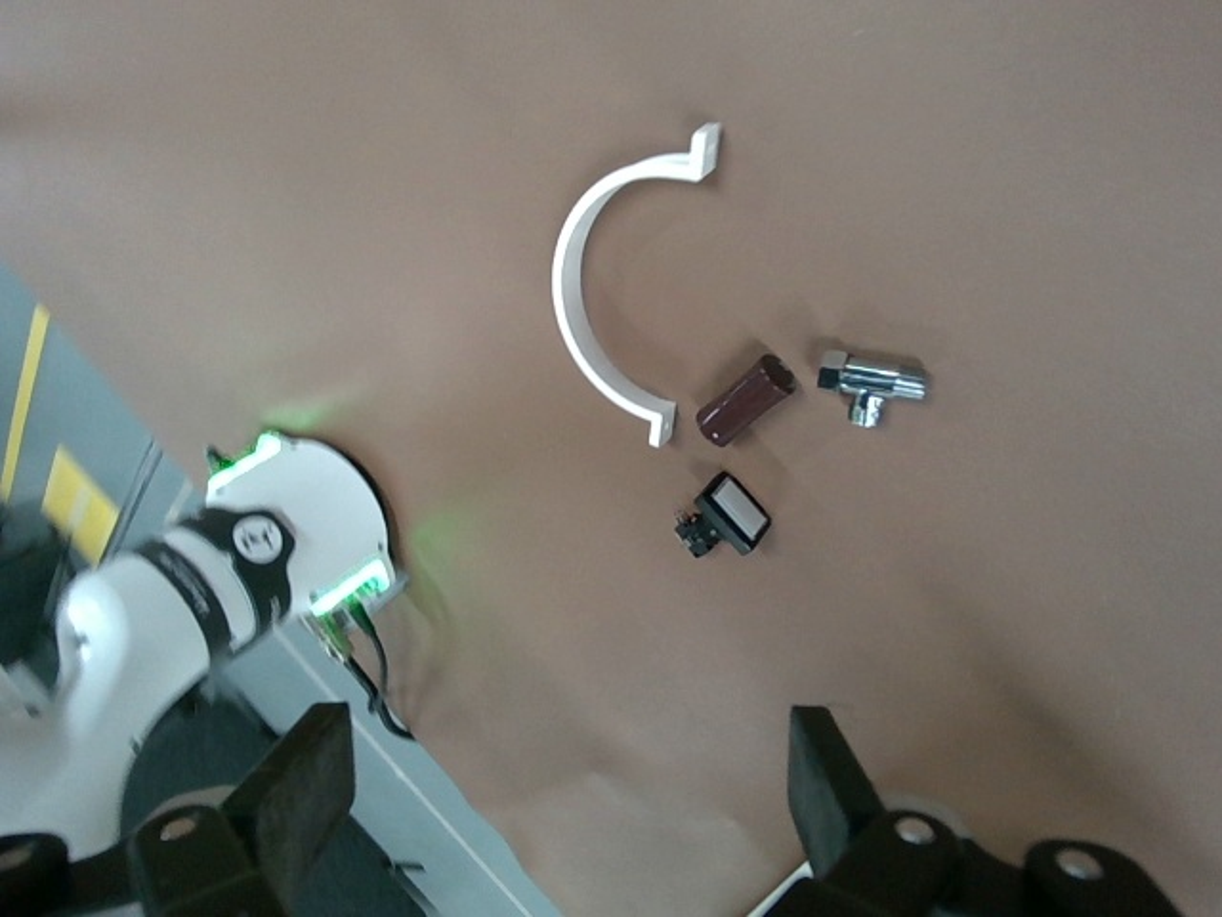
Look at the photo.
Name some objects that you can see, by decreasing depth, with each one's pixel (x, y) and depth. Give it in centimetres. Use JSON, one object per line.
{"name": "small black electronic component", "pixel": [722, 511], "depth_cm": 49.2}
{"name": "white curved plastic part", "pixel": [568, 266], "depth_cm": 47.8}
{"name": "dark brown cylinder", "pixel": [768, 381], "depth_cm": 44.3}
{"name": "chrome metal pipe fitting", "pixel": [867, 383], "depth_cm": 42.4}

